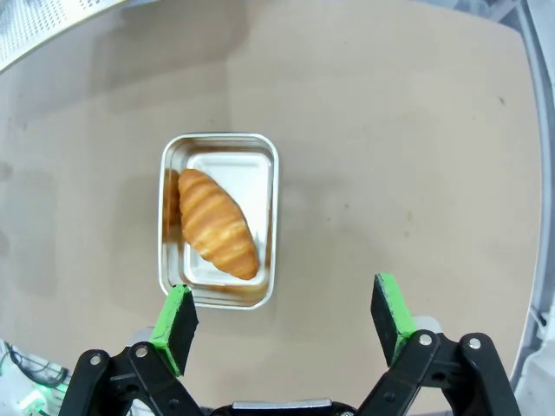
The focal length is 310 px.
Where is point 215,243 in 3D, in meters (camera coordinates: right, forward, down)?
(-0.068, 0.338, 0.031)

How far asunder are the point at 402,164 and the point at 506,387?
13.17 inches

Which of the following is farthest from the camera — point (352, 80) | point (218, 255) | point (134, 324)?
point (134, 324)

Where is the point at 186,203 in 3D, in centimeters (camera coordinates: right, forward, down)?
(-10.3, 34.7, -1.3)

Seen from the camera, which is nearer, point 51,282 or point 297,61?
point 297,61

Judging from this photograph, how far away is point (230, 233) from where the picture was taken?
1.117ft

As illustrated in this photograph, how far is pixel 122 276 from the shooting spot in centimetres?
39.0

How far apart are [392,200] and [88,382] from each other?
1.185ft

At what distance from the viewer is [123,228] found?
0.39m

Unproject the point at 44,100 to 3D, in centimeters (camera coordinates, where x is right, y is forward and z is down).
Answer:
(-38.2, 38.9, -18.8)

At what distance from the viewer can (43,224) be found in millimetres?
396

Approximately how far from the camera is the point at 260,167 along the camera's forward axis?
0.37 meters

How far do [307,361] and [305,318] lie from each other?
0.207 ft

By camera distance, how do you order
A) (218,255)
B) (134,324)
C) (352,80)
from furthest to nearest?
(134,324) > (352,80) > (218,255)

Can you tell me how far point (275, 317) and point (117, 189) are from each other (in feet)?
0.88

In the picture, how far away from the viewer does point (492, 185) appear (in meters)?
0.36

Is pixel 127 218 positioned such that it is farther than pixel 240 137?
Yes

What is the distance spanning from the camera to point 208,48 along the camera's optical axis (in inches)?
14.66

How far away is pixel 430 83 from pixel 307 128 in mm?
181

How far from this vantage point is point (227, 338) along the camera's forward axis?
0.39 m

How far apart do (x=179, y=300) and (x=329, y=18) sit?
15.72 inches

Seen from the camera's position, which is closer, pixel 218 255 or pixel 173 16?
pixel 218 255

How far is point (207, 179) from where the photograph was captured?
357 mm
